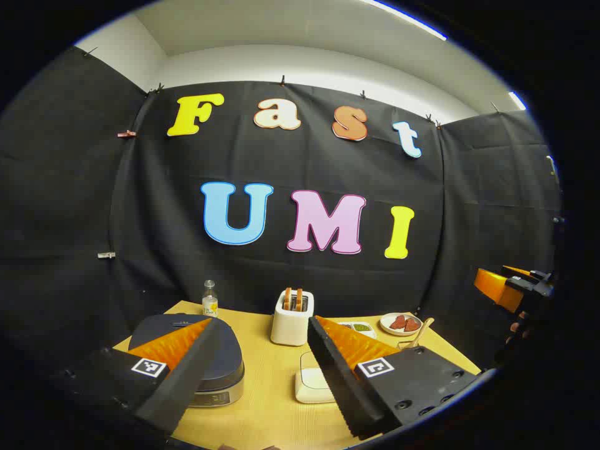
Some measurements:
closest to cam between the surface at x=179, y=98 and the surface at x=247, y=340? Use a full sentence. Of the surface at x=247, y=340 and the surface at x=179, y=98, the one nearer the lens is the surface at x=247, y=340.
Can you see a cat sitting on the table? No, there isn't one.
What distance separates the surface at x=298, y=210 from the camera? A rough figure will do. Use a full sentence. The camera sees the surface at x=298, y=210 at a depth of 86 cm.
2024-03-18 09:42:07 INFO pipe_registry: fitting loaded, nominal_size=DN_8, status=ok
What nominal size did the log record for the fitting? DN_8
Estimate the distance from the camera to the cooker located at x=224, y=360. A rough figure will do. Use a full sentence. Measured from the camera, the cooker located at x=224, y=360 is 28 cm away.
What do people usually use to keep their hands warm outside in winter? Gloves or mittens
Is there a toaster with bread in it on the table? Yes, there is.
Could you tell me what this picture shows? A fisheye view of gripper jaws with orange inner surfaces over a wooden table holding kitchen items, with colorful letters hung on a black cloth behind it.
